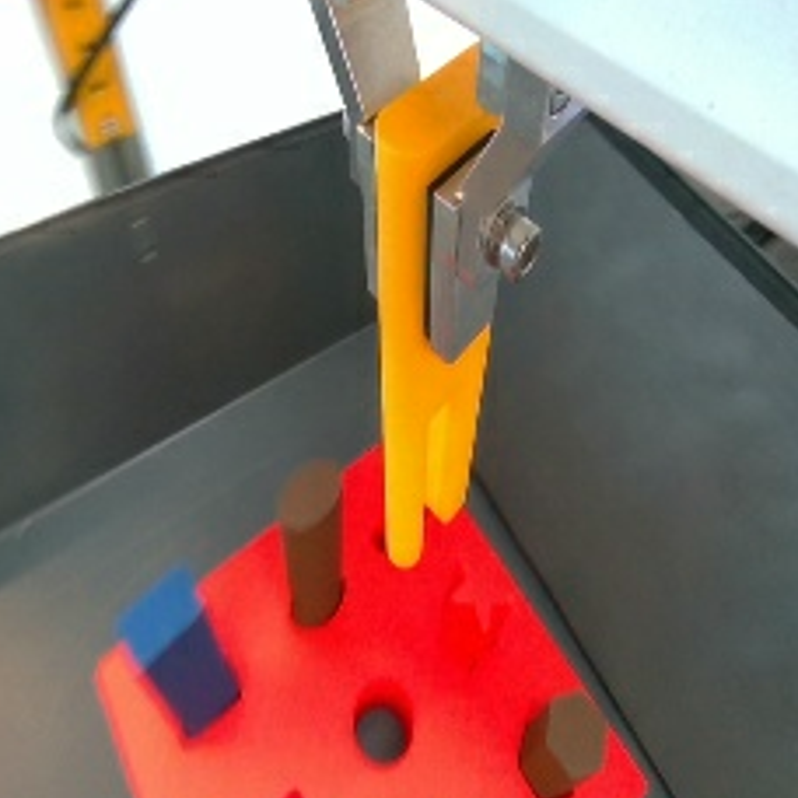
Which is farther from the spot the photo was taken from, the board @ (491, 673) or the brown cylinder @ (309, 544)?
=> The board is the farther one.
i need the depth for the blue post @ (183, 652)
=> I'd estimate 9.4 in.
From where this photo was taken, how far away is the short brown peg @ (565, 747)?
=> The camera is 10.5 in from the short brown peg @ (565, 747).
